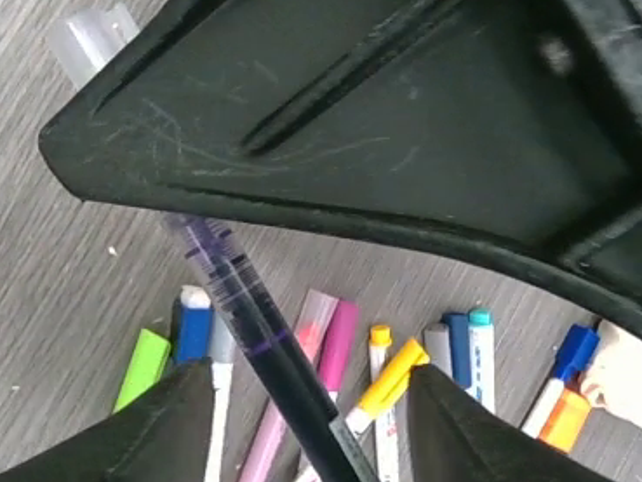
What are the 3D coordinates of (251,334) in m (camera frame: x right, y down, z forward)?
(-0.012, 0.017, 0.121)

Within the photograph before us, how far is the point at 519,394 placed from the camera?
1.246 ft

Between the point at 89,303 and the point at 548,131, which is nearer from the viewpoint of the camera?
the point at 548,131

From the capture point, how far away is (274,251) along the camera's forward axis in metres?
0.289

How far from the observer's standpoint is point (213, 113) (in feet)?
0.354

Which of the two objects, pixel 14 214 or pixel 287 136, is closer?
pixel 287 136

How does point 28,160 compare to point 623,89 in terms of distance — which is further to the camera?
point 28,160

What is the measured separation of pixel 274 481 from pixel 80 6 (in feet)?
0.688

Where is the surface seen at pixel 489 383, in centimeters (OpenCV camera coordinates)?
(8.8, 7.5, 35.2)

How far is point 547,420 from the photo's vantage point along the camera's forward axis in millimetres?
381

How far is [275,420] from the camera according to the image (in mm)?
290

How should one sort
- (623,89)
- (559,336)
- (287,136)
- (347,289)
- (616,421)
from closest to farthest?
(623,89) → (287,136) → (347,289) → (559,336) → (616,421)

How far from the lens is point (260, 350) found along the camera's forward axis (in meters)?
0.121

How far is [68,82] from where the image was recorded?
0.783 ft

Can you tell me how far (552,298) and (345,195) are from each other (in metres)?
0.305

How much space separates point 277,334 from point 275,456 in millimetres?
199

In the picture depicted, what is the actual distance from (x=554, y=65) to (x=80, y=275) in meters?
0.201

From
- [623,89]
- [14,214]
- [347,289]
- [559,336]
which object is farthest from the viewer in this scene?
[559,336]

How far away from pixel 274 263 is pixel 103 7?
116mm

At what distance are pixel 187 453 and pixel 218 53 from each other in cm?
6.3

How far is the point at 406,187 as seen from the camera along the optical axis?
10.3cm

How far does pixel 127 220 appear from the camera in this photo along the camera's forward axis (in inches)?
10.08

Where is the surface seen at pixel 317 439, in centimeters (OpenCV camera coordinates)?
(-0.1, 3.7, 12.3)
